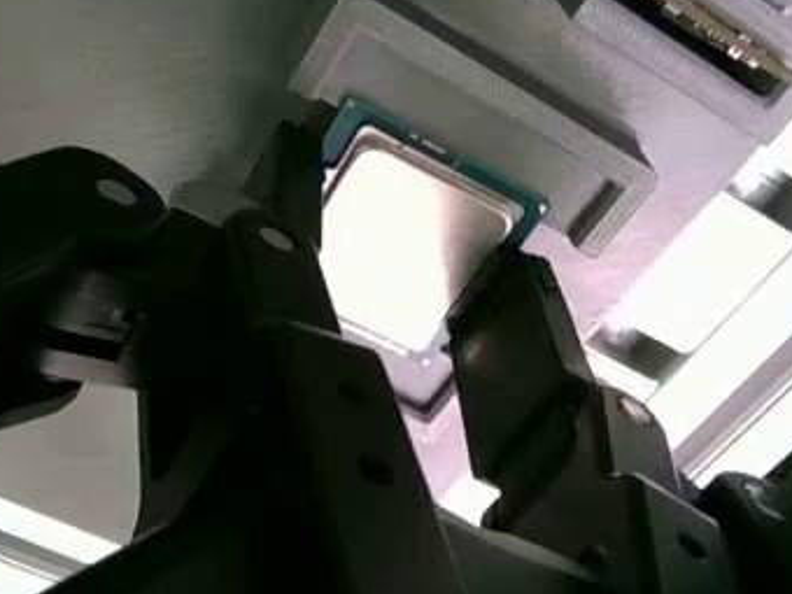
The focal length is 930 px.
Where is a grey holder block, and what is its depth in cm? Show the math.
Position in the image: (380, 52)
Opposite edges: (318, 28), (636, 204)
Size in the image = √((636 - 318)² + (204 - 28)²) = 363 px
Actual size ≈ 5.7 cm
Distance from the camera = focal length × actual size / size in the image = 930 × 5.7 / 363 = 14.6 cm
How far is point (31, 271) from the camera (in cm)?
9.5
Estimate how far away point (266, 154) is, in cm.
14.4
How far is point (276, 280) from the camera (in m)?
0.11
